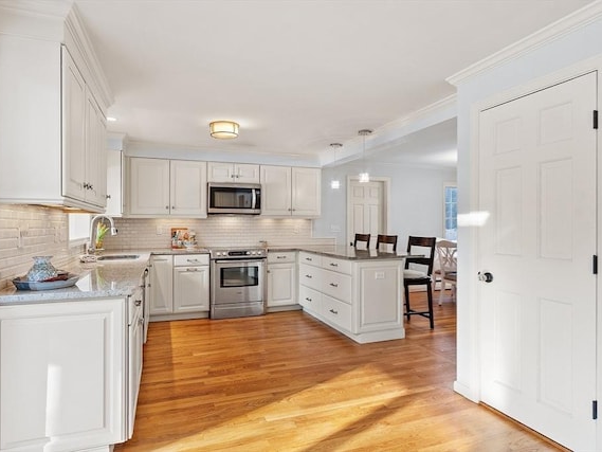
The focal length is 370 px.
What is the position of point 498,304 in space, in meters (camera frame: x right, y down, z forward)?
(1.29, 0.51, 2.49)

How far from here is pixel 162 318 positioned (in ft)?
15.7

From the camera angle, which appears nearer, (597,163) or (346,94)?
(597,163)

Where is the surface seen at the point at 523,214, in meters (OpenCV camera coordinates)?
(1.34, -0.07, 2.31)

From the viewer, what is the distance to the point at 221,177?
17.3 feet

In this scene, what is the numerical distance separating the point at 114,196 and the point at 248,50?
117 inches

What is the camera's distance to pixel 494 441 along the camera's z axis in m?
2.15

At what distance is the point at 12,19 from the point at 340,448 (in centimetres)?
278

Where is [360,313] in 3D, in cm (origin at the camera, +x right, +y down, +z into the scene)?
(61, 92, 392)

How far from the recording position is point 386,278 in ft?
13.3

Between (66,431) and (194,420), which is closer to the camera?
(66,431)

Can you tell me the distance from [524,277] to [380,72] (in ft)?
5.50

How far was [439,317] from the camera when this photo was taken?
5096 mm

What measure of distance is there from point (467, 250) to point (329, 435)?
156 cm

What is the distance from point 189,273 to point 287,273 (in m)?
1.35

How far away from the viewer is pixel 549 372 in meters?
2.18

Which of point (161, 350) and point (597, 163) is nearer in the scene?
point (597, 163)

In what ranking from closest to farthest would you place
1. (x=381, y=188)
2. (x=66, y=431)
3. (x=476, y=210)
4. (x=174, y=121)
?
(x=66, y=431) → (x=476, y=210) → (x=174, y=121) → (x=381, y=188)

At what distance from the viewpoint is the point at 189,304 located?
15.8ft

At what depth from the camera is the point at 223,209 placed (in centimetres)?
519

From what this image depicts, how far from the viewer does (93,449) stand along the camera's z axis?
74.7 inches

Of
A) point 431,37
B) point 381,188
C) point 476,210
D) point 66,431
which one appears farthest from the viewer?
point 381,188

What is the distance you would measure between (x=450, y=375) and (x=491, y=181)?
5.34ft
